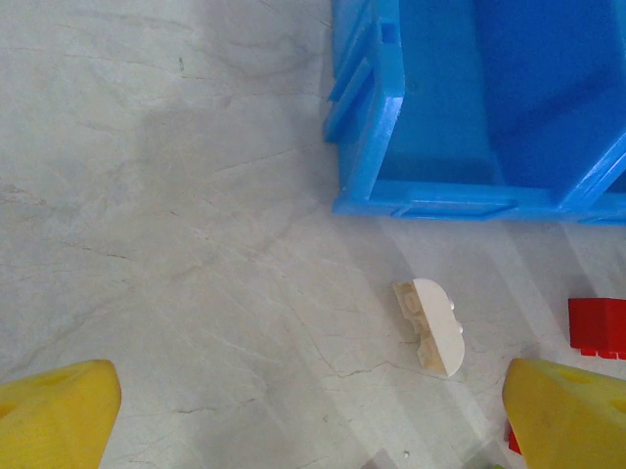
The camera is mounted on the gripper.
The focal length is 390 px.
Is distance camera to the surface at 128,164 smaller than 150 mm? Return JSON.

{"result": false}

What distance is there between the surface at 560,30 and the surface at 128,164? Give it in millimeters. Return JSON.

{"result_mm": 293}

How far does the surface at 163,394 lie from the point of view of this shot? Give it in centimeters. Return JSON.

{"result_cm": 23.0}

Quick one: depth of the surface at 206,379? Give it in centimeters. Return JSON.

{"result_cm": 23.6}

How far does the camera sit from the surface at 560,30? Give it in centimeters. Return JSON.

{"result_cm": 24.5}

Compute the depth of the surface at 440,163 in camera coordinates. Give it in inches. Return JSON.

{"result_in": 11.7}

